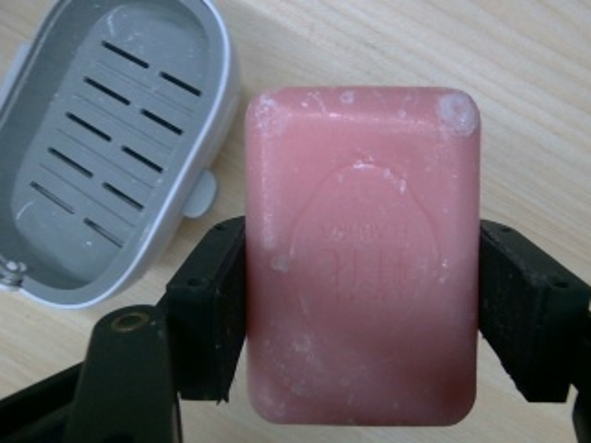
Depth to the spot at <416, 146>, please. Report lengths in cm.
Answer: I'd say 8.0cm.
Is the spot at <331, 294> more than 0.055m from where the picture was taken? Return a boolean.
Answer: true
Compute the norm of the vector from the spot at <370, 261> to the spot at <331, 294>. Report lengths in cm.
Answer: About 1.1cm, straight-line.
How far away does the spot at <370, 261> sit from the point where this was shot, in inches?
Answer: 3.3in, roughly.
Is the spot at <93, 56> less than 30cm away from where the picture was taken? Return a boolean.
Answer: true
